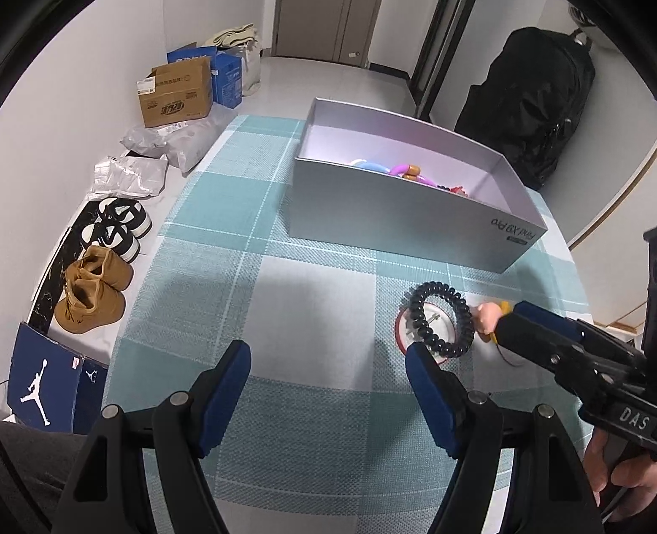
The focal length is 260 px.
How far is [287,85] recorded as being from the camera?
1.31m

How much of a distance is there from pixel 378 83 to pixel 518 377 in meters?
2.09

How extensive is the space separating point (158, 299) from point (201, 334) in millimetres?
37

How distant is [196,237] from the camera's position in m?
0.16

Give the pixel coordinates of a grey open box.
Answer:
(394, 221)

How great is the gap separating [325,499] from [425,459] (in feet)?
0.19

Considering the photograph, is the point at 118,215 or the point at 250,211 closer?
the point at 250,211

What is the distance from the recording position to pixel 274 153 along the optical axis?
22.1cm

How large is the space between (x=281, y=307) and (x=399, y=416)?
91mm

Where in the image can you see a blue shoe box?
[44, 390]

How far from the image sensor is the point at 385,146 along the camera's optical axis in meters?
0.20

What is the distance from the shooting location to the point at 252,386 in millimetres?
118

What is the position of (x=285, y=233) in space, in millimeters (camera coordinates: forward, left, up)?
(173, 29, 23)

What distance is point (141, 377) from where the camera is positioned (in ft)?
0.35

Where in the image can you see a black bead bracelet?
(441, 318)

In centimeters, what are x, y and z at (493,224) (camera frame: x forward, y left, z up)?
(14.3, -10.7, 2.9)

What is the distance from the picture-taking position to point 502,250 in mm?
164

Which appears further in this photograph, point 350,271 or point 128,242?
point 128,242

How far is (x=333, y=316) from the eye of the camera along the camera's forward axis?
14.7 centimetres

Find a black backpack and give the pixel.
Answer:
(533, 98)

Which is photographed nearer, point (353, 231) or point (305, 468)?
point (305, 468)
